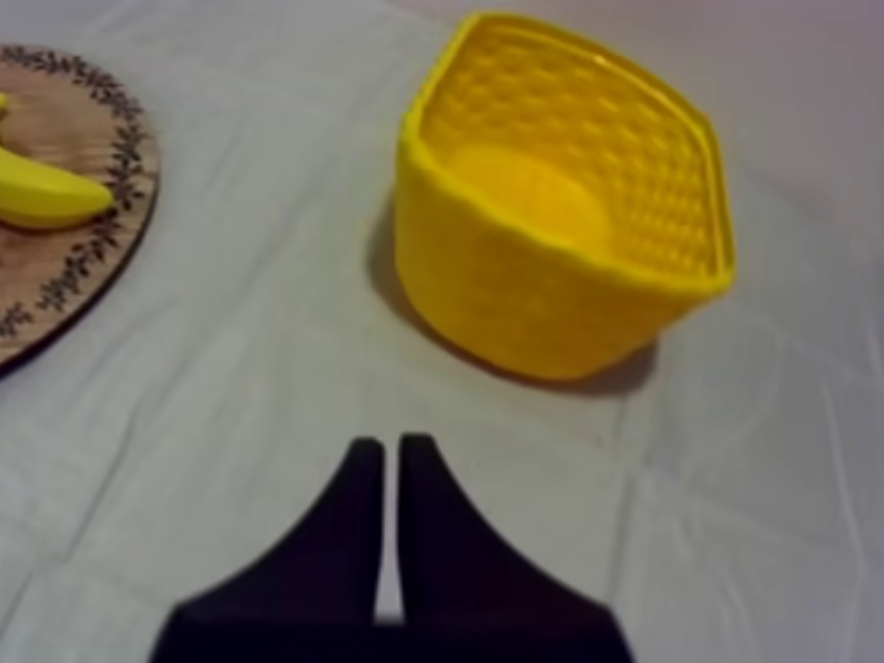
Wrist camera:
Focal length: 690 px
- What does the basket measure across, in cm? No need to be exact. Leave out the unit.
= 16
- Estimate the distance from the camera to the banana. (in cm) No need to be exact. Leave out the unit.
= 31
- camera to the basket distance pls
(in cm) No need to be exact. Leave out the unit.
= 31
